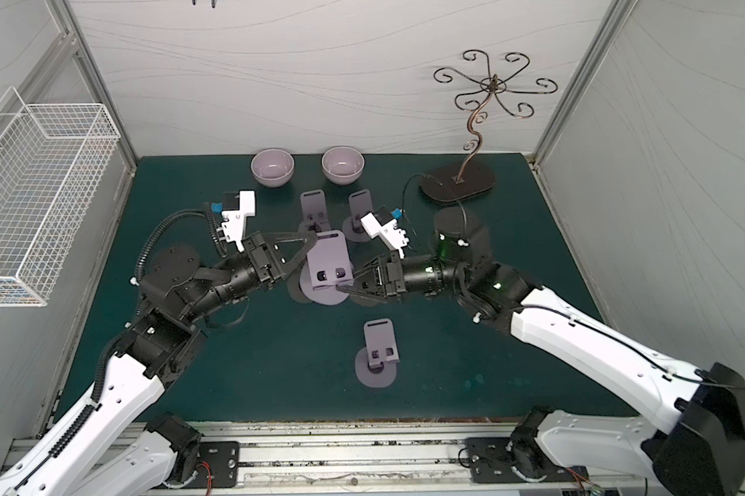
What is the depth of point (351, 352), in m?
0.878
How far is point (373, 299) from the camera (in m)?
0.650
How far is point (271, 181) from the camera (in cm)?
113.1
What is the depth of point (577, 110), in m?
1.113
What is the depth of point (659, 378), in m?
0.443
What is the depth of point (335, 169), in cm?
118.3
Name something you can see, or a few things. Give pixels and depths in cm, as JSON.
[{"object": "brown metal jewelry stand", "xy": [449, 183], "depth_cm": 116.5}]
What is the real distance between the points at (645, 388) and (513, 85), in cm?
68.7
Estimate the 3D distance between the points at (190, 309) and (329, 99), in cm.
76.7
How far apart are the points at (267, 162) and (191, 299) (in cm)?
69.4
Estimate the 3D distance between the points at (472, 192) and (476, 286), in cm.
60.1
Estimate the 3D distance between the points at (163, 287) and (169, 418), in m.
0.327
